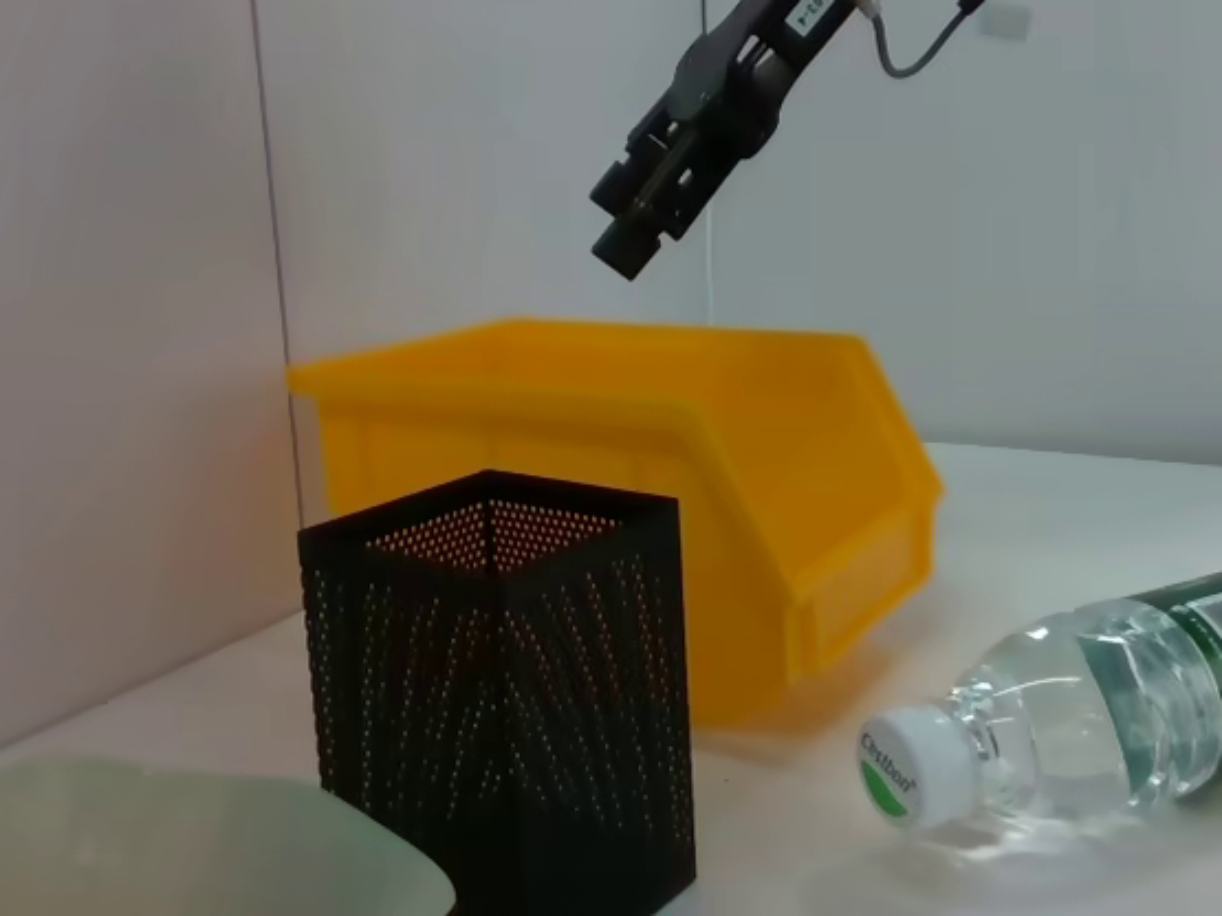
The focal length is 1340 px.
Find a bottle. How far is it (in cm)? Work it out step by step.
Pixel: (1139, 701)
Endpoints: (1097, 603), (1147, 807)
Size in the image = √((1147 − 1097)² + (807 − 603)²) = 210 px
Physical size ≈ 5.9 cm
Depth = focal length × physical size ÷ size in the image = 1340 × 5.9 ÷ 210 = 37.6 cm
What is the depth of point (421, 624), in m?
0.312
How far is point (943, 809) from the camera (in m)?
0.351
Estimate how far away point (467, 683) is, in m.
0.308
